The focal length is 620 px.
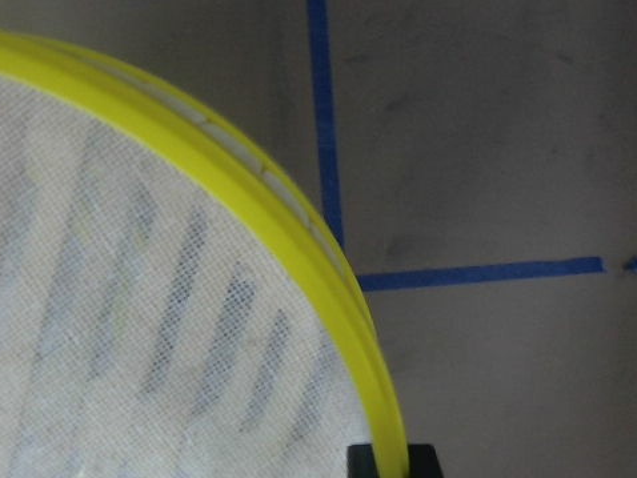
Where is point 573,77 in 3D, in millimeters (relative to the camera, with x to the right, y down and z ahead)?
(137, -86, 325)

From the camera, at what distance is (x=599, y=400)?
365mm

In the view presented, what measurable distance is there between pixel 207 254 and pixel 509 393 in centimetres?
26.4

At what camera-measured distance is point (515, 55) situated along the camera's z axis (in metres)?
0.321

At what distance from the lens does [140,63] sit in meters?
0.316

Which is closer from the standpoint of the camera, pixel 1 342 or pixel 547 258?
pixel 1 342

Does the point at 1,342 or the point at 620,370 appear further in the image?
the point at 620,370

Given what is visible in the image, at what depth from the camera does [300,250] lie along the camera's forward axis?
0.413 feet

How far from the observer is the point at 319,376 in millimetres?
163

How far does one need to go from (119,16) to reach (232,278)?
8.13 inches

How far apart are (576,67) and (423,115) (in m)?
0.086

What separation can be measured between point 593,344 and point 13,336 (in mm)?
311

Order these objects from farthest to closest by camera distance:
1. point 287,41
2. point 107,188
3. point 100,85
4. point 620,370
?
point 620,370 → point 287,41 → point 107,188 → point 100,85

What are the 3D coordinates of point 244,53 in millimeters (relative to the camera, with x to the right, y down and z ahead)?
(-37, -94, 316)

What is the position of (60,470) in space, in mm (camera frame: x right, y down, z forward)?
(-75, 68, 182)

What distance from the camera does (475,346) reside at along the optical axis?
35.5 cm

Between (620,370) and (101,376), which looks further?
(620,370)

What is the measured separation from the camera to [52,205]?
15.8cm

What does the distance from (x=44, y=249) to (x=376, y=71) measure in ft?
0.681

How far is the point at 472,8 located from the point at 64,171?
23.8 centimetres

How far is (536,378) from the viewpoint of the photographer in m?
0.361

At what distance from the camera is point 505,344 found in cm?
35.5

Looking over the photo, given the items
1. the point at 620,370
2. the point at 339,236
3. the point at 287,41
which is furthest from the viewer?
the point at 620,370
